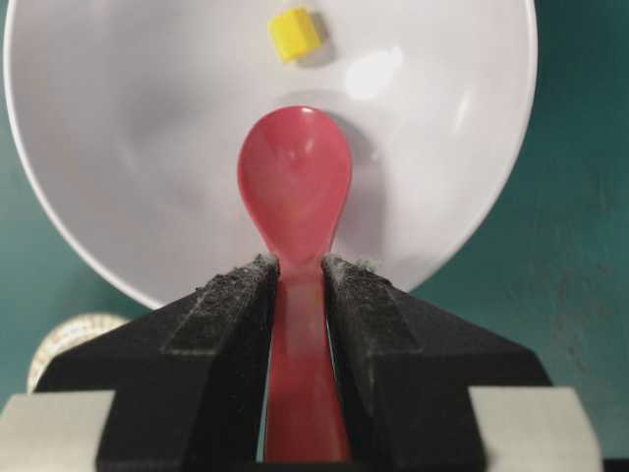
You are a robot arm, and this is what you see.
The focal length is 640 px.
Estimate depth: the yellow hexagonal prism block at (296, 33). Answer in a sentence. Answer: Looking through the camera, the yellow hexagonal prism block at (296, 33) is about 8.7 inches away.
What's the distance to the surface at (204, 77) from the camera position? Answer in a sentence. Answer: From the lens, the surface at (204, 77) is about 9.1 inches away.
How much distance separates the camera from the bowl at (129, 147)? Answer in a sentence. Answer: From where the picture was taken, the bowl at (129, 147) is about 8.6 inches away.
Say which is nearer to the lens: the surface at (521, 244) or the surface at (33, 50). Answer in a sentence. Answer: Comparing the surface at (521, 244) with the surface at (33, 50), the nearer to the camera is the surface at (33, 50).
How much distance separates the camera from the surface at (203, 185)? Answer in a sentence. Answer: The surface at (203, 185) appears at a camera distance of 9.1 inches.
